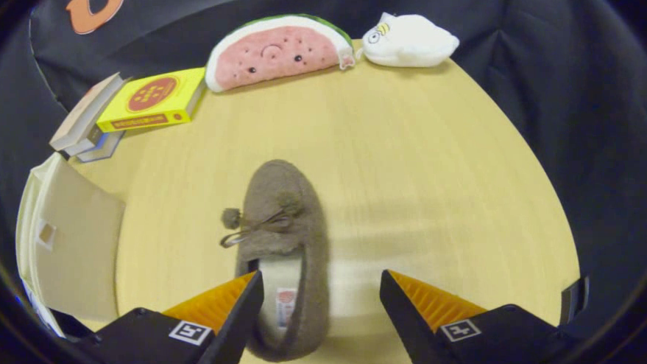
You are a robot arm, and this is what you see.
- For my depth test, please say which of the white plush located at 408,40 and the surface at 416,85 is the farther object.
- The surface at 416,85 is deeper.
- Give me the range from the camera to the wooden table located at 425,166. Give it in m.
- The depth is 0.304 m.
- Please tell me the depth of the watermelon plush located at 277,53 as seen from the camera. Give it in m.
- Looks like 0.383 m.
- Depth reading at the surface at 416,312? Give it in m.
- About 0.092 m.
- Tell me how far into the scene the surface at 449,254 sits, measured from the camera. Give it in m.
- Estimated at 0.234 m.
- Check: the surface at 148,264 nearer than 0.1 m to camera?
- No
